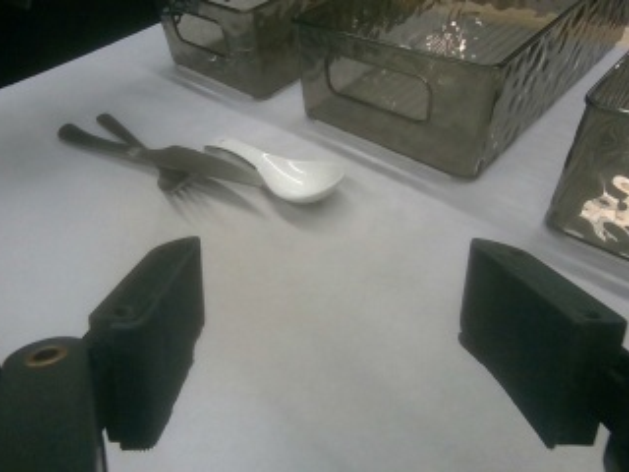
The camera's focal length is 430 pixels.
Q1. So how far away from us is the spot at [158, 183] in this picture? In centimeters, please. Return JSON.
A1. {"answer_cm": 30.5}

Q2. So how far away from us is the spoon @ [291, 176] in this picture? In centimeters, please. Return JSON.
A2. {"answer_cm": 28.1}

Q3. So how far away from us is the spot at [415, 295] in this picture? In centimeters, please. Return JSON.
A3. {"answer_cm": 22.0}

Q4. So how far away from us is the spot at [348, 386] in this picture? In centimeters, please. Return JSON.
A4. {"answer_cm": 19.1}

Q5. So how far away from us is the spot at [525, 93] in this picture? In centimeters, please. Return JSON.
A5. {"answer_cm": 26.7}

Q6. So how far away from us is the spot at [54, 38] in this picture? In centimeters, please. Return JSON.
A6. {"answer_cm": 93.3}

